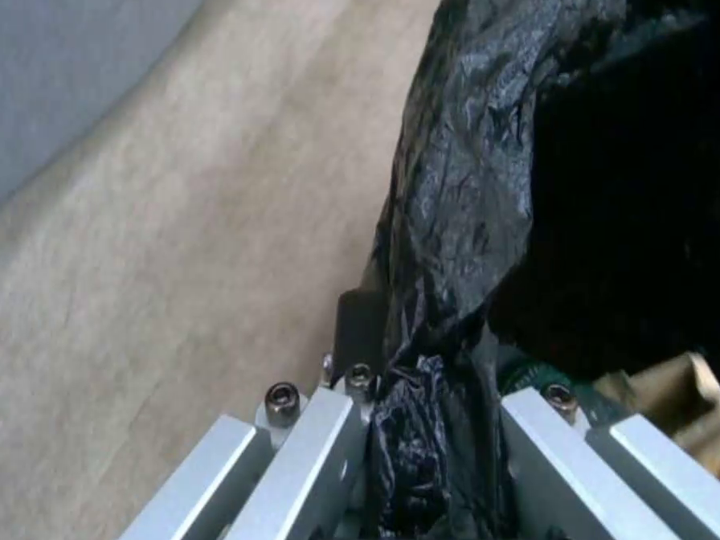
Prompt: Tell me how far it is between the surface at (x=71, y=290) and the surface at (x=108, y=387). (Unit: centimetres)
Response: 7.4 centimeters

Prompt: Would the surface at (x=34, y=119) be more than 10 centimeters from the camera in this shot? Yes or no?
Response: Yes

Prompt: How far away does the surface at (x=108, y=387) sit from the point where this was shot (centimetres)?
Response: 31.9 centimeters

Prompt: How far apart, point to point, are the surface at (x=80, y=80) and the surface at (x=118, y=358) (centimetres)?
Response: 18.1 centimeters

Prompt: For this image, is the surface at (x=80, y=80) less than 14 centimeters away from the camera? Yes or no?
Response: No

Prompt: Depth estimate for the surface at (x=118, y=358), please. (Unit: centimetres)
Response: 32.8 centimeters

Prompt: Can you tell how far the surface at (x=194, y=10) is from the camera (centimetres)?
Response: 42.5 centimeters

